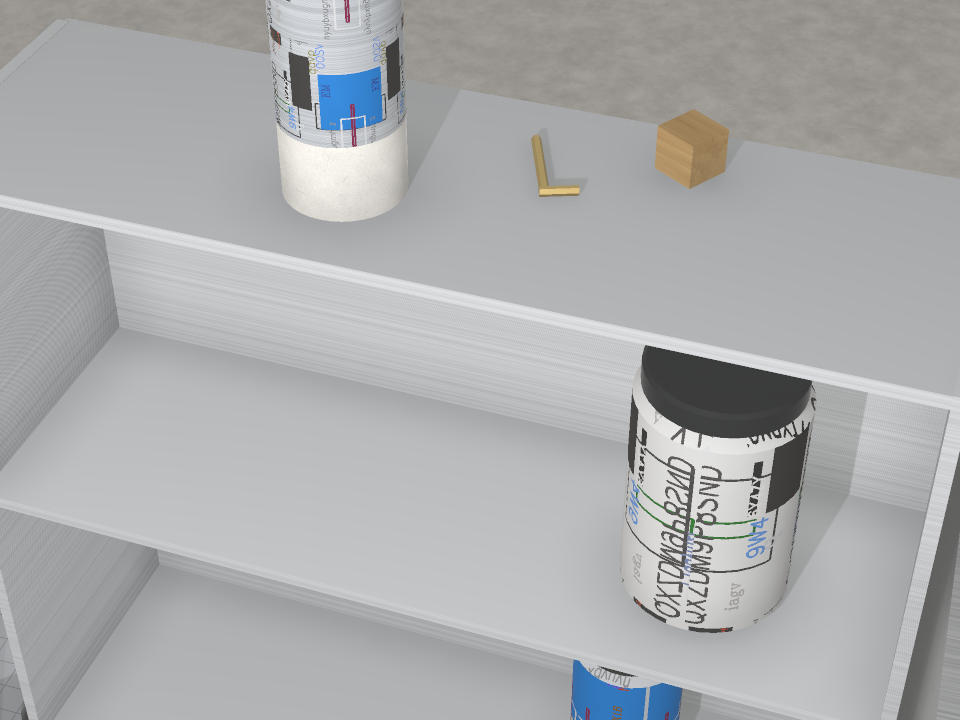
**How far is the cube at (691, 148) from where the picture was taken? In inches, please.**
31.9

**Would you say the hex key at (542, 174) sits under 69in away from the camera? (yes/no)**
Yes.

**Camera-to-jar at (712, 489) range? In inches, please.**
32.2

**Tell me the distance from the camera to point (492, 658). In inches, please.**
45.4

